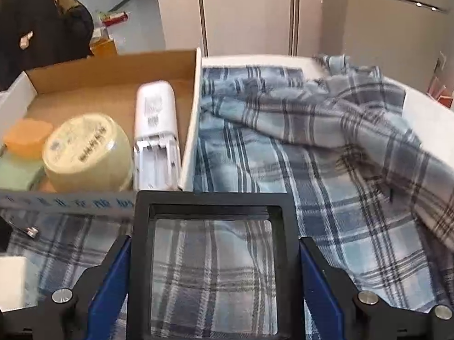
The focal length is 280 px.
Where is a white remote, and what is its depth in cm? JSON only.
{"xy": [157, 136], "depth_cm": 24.1}
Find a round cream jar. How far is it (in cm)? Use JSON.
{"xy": [87, 152], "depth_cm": 19.0}
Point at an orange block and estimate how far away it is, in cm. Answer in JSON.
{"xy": [27, 137], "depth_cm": 24.0}
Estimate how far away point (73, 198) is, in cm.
18.8
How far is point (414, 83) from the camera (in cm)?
107.2
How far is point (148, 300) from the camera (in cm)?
9.6
